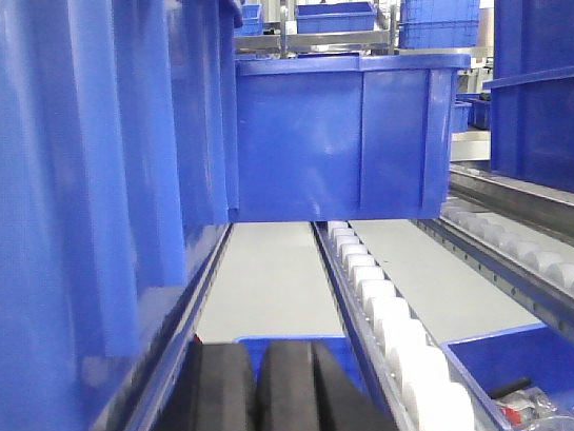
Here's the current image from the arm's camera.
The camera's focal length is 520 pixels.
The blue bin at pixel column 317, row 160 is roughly 22.4 cm across.
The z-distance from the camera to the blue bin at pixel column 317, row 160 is 56.8 cm.
